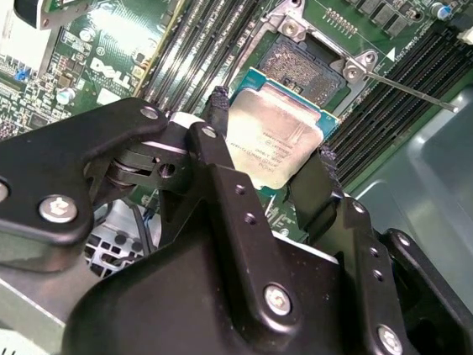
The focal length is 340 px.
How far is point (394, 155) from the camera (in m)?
0.235
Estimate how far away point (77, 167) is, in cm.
7.1
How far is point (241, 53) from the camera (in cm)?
19.9
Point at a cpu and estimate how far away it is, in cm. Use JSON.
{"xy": [270, 140], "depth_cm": 14.4}
